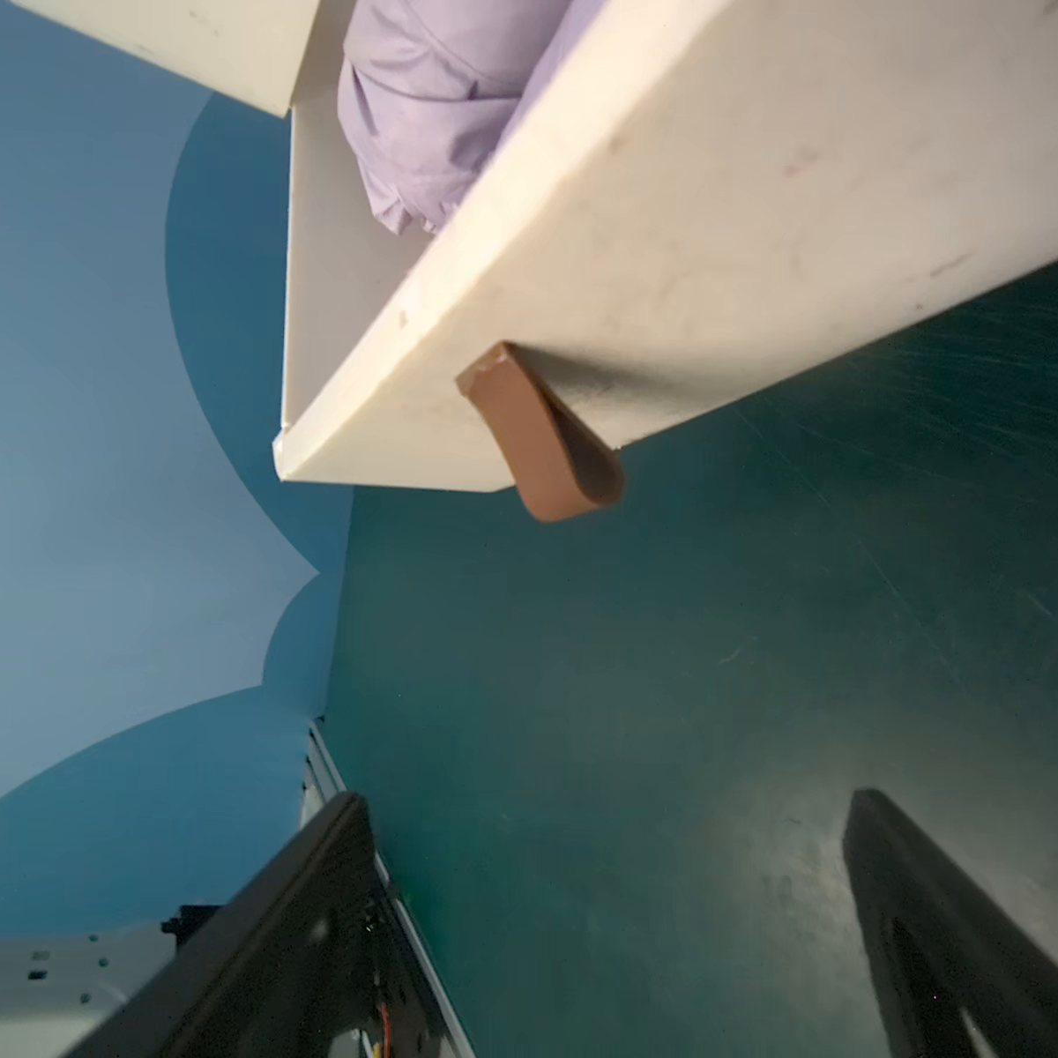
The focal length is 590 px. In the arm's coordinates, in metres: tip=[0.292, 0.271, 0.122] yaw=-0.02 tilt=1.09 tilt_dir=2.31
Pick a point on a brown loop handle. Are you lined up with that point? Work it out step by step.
Brown loop handle: pixel (570, 479)
Where the gripper would land if it went straight down: (945, 773)
Offset right in the picture: about -0.005 m
Offset up in the picture: about 0.057 m
Picture right, in the arm's axes = (cos(yaw), sin(yaw)) = (cos(-0.02), sin(-0.02)) = (1.000, -0.020)
Picture up, in the arm's axes = (-sin(yaw), cos(yaw)) = (0.020, 1.000)
Move = offset right * picture right + offset up * picture up = -0.005 * (1.000, -0.020) + 0.057 * (0.020, 1.000) = (-0.004, 0.057) m
Goal = tip + move = (0.292, 0.271) + (-0.004, 0.057) = (0.288, 0.328) m
Distance to move = sqrt((-0.004)^2 + 0.057^2) = 0.057 m
Lined up (within 0.02 m)? 0.057 >= 0.02, so no
